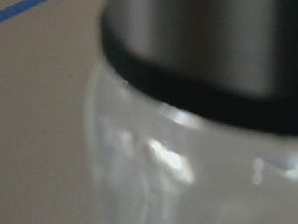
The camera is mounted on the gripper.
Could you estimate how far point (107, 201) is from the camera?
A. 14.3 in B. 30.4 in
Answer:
A
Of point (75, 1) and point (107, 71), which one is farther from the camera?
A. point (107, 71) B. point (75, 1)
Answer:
B
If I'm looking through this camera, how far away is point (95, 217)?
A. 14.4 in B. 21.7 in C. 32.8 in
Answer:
A
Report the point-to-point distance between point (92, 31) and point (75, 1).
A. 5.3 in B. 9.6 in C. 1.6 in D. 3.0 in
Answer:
C
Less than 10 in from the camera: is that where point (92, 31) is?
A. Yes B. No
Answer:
B
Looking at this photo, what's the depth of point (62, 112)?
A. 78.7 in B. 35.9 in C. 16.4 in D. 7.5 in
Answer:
C
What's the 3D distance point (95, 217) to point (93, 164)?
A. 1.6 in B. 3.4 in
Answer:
A
